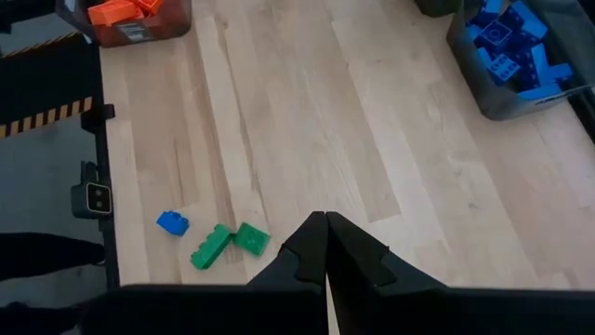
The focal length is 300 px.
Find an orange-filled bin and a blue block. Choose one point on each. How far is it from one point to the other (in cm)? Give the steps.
Orange-filled bin: at (160, 18), depth: about 49.9 cm
Blue block: at (172, 221), depth: about 42.2 cm
Difference in the image plane: about 33.1 cm
Depth difference = 49.9 - 42.2 = 7.7 cm
Straight-line distance = sqrt(difference in the image plane^2 + depth difference^2) = sqrt(33.1^2 + 7.7^2) = 34.0 cm
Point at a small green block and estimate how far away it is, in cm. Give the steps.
Position in the image: (219, 237)
Opposite edges: (195, 266), (227, 228)
Apparent size = sqrt((227 - 195)^2 + (266 - 228)^2) = 50 px
Physical size: about 6.7 cm
Distance from the camera = focal length * physical size / apparent size = 300 * 6.7 / 50 = 40.2 cm
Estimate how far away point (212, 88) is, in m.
0.510
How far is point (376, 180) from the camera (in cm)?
44.6
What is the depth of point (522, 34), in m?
0.432
